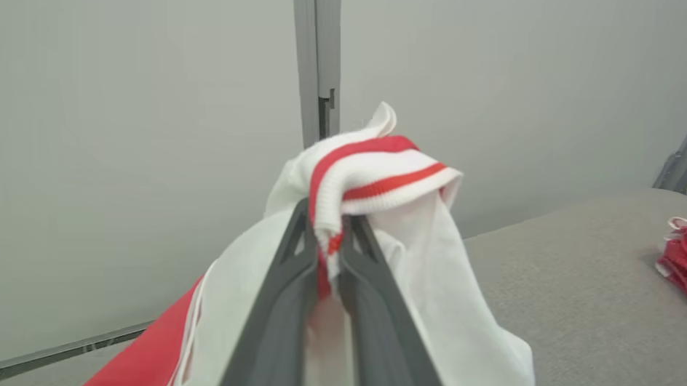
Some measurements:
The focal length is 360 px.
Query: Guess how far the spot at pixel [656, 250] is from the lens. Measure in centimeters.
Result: 48.2 centimeters.
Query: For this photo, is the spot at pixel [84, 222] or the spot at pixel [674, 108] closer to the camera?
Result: The spot at pixel [84, 222].
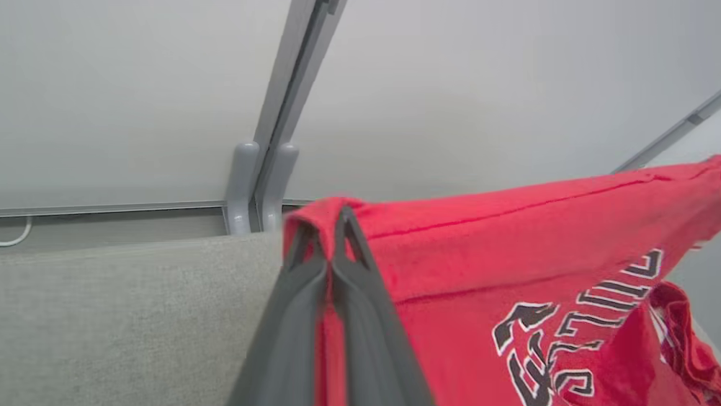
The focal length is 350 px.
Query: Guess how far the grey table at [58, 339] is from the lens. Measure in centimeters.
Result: 22.3 centimeters.
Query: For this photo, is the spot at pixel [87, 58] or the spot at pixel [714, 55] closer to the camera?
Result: The spot at pixel [87, 58].
